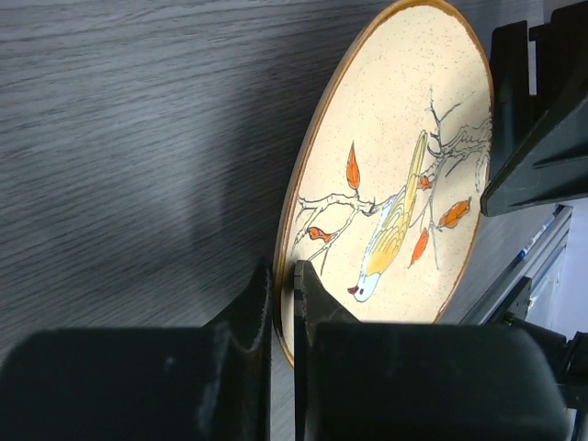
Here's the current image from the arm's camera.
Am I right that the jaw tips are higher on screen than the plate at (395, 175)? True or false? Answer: false
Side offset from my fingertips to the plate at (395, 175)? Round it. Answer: right 0.06 m
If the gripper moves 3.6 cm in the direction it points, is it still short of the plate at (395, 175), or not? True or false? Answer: true
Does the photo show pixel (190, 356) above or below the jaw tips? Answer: below
